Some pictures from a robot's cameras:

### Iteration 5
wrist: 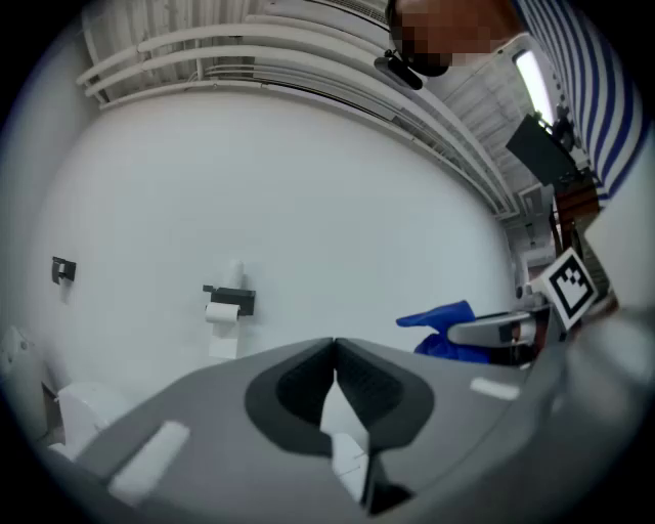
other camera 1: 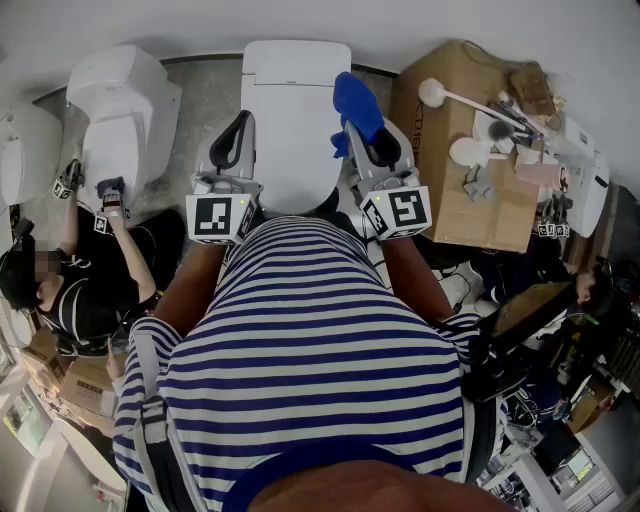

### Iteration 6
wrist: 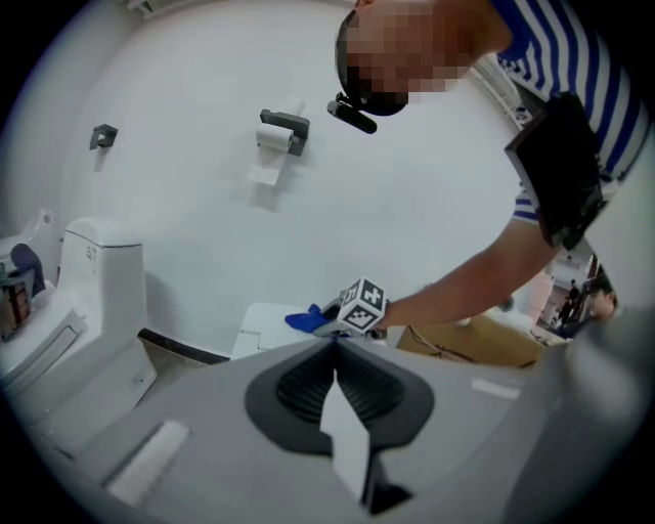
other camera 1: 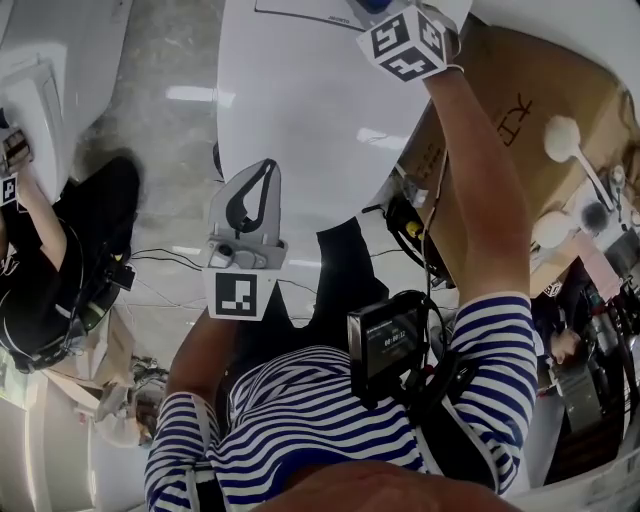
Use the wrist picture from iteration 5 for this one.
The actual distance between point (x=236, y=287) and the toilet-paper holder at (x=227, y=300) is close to 7 centimeters.
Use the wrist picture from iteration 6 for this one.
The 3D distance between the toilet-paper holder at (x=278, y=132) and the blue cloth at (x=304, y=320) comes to 57 centimeters.
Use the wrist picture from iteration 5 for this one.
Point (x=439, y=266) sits 98 centimeters from the camera.
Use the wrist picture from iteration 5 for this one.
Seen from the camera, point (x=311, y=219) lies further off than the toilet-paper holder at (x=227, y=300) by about 23 centimeters.
